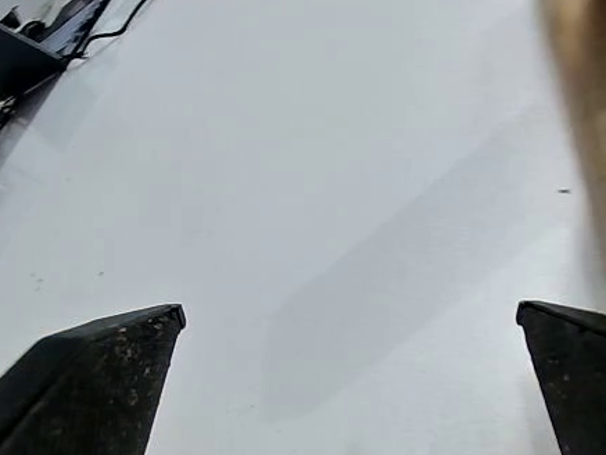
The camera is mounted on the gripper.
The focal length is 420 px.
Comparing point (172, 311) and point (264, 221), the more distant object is point (264, 221).
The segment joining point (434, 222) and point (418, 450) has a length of 7.5 centimeters.
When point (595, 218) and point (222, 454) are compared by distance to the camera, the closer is point (595, 218).
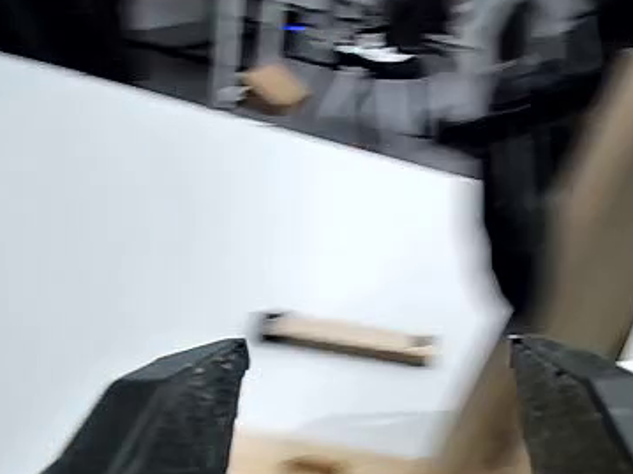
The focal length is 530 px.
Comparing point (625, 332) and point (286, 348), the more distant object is point (286, 348).
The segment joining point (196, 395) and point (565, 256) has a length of 11.0 centimeters.
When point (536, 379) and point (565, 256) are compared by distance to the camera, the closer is point (536, 379).
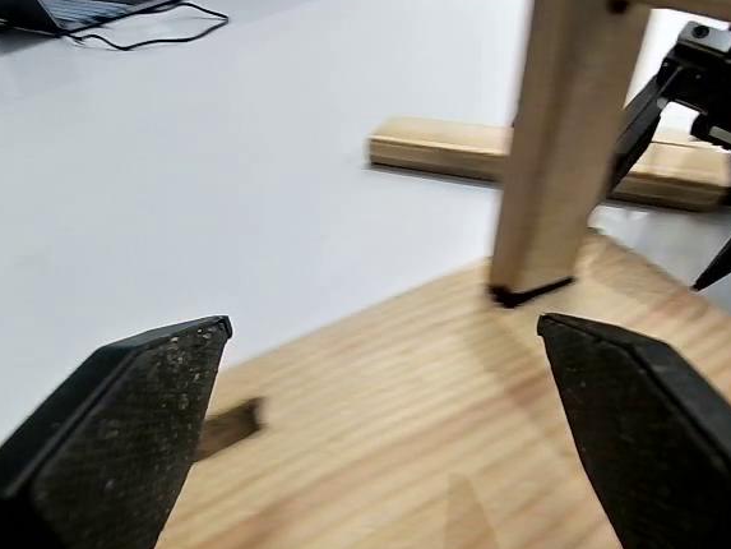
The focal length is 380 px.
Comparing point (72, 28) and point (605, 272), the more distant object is point (72, 28).
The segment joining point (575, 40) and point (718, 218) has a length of 17.2 centimeters.
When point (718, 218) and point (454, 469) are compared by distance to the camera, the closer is point (454, 469).
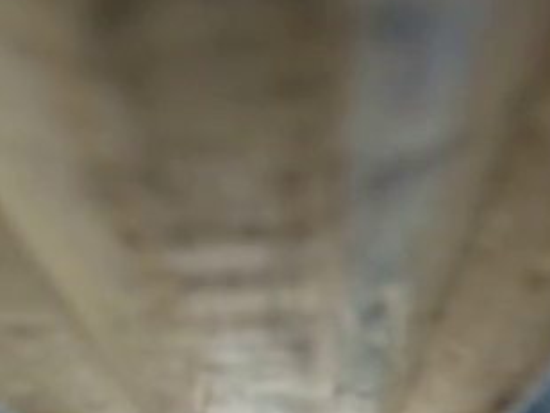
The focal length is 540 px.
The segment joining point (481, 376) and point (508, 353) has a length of 0.4 centimeters.
